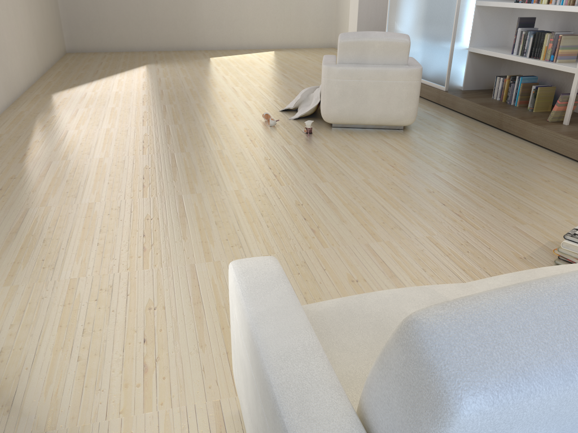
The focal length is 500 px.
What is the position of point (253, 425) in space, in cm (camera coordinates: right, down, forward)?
(-8, 49, 116)

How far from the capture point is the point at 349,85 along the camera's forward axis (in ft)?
14.7

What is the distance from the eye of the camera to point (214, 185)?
3.36 meters

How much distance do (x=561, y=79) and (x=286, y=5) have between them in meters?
6.68

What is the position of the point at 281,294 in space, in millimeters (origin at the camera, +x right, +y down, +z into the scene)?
(-17, 182, 1174)

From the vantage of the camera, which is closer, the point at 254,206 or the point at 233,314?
the point at 233,314

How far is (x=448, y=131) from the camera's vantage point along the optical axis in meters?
4.67

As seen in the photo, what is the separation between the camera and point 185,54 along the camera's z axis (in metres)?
9.52

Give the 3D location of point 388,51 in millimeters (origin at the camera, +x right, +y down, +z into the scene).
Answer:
(874, -1457, 4418)

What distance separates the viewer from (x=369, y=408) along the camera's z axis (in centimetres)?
84

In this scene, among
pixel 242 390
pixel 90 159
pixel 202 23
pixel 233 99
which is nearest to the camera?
pixel 242 390

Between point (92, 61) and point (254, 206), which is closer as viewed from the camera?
point (254, 206)

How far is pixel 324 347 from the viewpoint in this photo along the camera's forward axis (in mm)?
1293

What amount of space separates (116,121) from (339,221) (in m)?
2.97

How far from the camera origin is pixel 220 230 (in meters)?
2.74

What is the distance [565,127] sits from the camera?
422cm

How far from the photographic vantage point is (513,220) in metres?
2.90

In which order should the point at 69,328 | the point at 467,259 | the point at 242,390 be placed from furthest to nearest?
the point at 467,259 → the point at 69,328 → the point at 242,390

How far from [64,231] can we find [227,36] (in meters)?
8.31

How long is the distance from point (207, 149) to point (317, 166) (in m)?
0.95

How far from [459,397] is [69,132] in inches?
180

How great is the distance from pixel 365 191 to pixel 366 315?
1949mm

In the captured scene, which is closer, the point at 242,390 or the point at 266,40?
the point at 242,390
